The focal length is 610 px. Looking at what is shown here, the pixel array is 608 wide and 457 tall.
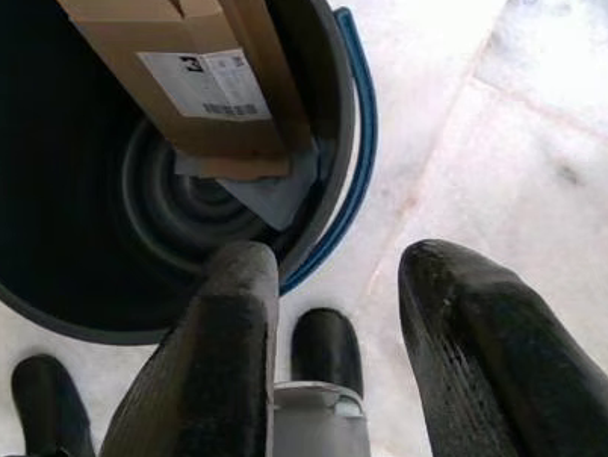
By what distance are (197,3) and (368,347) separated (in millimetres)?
386

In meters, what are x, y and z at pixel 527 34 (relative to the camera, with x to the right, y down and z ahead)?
(0.228, -0.200, 0.646)

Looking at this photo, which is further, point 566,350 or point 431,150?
point 431,150

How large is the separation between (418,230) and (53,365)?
16.55 inches

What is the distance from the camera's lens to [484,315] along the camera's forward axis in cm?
7.1

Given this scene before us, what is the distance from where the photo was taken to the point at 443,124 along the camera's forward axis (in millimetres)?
645

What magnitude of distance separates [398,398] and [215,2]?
0.427 meters

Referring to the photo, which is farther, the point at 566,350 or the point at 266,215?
the point at 266,215

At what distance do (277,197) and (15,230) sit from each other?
0.270 m

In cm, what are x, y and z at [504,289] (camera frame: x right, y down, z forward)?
(2.3, 0.7, 7.4)

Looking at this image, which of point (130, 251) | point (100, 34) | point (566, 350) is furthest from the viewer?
point (130, 251)

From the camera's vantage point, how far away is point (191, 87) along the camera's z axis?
490 mm

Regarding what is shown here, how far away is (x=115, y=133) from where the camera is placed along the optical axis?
23.68 inches

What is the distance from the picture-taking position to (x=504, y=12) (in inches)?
25.51

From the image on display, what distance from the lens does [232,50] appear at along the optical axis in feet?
1.462

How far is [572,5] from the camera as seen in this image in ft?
2.117

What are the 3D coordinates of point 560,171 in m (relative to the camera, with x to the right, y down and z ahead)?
(0.257, -0.057, 0.638)

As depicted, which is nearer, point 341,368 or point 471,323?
point 471,323

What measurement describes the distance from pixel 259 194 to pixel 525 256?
0.904ft

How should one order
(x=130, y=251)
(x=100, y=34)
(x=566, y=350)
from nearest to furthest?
(x=566, y=350) < (x=100, y=34) < (x=130, y=251)

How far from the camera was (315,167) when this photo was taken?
0.629 meters

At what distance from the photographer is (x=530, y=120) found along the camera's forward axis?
0.642 meters

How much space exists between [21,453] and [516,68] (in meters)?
0.675
